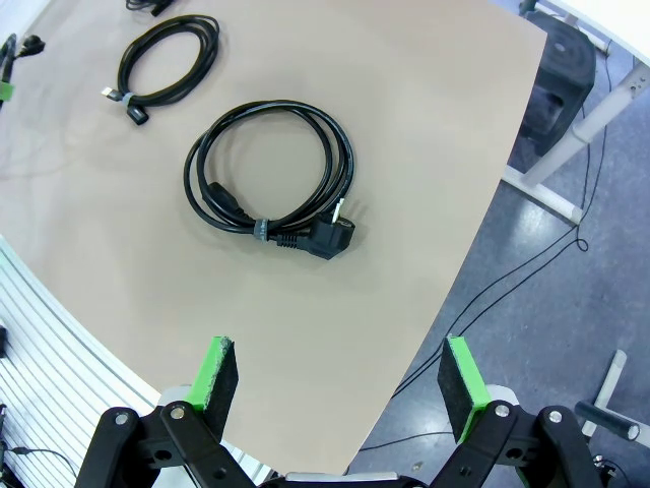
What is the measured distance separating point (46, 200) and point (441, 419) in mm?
1263

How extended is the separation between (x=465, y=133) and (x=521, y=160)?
107.7cm

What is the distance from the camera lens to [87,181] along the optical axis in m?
0.391

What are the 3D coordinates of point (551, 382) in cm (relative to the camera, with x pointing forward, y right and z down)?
(108.4, 79.9, 46.1)

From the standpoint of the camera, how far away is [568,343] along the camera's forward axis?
1096 millimetres

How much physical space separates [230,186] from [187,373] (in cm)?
19.6

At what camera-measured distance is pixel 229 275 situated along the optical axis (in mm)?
349

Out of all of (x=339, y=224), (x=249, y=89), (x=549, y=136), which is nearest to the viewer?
(x=339, y=224)

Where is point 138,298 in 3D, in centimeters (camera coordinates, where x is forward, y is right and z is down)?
(35.8, -20.4, 4.8)

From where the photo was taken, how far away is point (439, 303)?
0.323 meters

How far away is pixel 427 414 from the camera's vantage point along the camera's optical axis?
1.157 m

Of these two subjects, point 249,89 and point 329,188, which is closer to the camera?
point 329,188

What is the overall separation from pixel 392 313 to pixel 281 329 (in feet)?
0.338

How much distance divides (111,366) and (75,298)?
0.631 feet

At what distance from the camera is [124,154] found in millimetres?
389

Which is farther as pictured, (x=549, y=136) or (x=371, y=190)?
(x=549, y=136)

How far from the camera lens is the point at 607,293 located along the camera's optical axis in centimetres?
109.4

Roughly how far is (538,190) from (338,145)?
1114mm

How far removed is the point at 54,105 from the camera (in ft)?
1.402

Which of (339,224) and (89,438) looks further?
(89,438)

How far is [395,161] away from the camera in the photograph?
347 mm

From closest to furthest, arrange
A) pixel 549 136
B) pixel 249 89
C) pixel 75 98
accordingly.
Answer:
pixel 249 89 → pixel 75 98 → pixel 549 136

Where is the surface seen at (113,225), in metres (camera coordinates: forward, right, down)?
(0.376, -0.249, -0.033)
